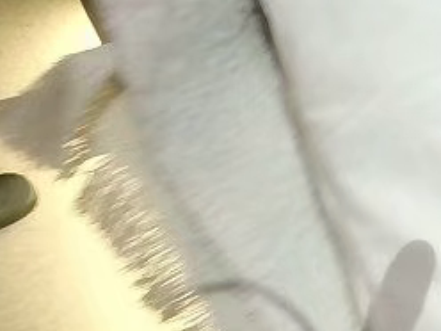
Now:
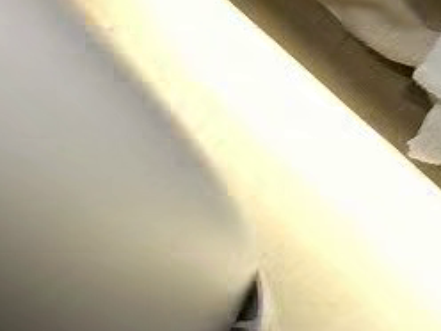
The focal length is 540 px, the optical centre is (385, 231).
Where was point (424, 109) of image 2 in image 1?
hidden
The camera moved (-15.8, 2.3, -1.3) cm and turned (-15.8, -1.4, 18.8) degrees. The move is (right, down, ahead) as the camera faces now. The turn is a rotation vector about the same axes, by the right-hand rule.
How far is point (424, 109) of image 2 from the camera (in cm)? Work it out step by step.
In image 1: hidden, so can't triangulate
Depth: about 41.5 cm
